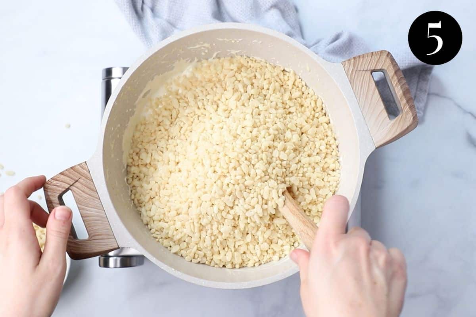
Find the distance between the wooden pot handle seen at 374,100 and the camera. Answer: Approximately 63.4 cm.
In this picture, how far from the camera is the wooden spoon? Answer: Approximately 63.0 cm.
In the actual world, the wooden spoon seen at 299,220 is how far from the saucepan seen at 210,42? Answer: Approximately 20.5 cm.
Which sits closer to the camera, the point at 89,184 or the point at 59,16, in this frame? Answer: The point at 89,184.
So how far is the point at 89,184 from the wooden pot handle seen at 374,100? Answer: Approximately 28.6 cm.
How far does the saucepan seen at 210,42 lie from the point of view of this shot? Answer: Approximately 67.7 cm.
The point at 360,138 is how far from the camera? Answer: Approximately 63.4 cm.
